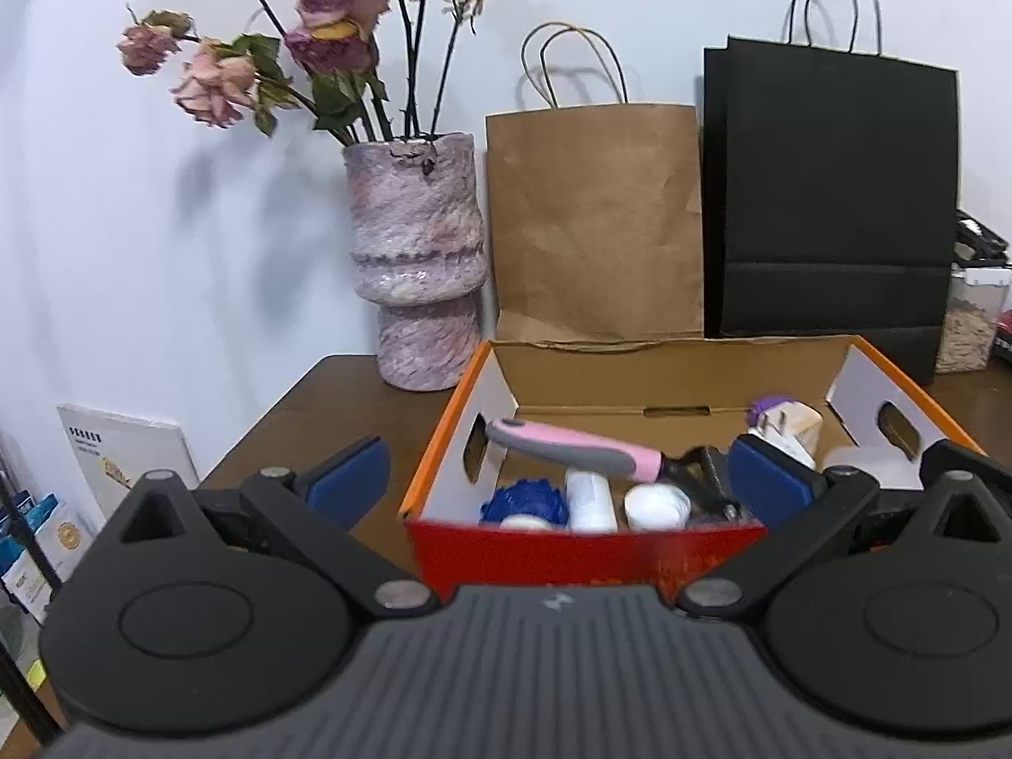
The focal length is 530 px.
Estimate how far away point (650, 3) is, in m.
0.475
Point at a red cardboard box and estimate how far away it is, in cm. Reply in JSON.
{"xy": [671, 397], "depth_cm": 44.8}
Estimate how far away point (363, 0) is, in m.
0.314
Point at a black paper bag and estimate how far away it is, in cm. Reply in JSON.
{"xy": [834, 226], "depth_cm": 42.8}
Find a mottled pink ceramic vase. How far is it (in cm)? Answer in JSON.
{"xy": [418, 226], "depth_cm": 43.8}
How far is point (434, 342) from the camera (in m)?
0.489
